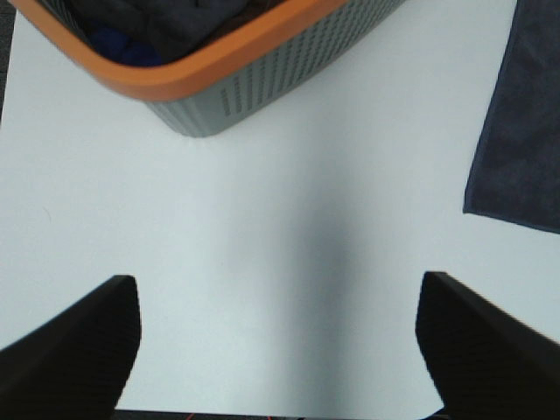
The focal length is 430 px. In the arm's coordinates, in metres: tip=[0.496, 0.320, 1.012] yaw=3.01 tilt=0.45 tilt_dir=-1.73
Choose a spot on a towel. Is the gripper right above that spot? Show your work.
Towel: pixel (518, 131)
Where the gripper would land: (266, 250)
Gap right in the picture ≈ 0.240 m
Gap up in the picture ≈ 0.117 m
Picture right, in the arm's axes = (cos(yaw), sin(yaw)) = (cos(3.01), sin(3.01)) = (-0.991, 0.131)
Picture up, in the arm's axes = (-sin(yaw), cos(yaw)) = (-0.131, -0.991)
Move = gap right × picture right + gap up × picture up = 0.240 × (-0.991, 0.131) + 0.117 × (-0.131, -0.991) = (-0.253, -0.085) m
Target = tip + move = (0.496, 0.320) + (-0.253, -0.085) = (0.243, 0.235) m
Distance to move = √((-0.253)² + (-0.085)²) = 0.267 m
Lined up (within 0.02 m)? 0.267 ≥ 0.02, so no
